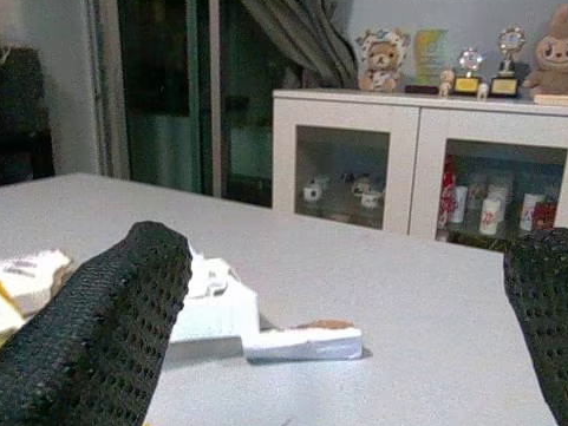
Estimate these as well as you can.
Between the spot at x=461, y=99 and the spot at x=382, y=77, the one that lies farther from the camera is the spot at x=382, y=77.
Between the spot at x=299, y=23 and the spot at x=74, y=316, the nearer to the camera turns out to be the spot at x=74, y=316.
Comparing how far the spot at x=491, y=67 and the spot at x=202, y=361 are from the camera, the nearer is the spot at x=202, y=361.
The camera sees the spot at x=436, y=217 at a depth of 41.0in.
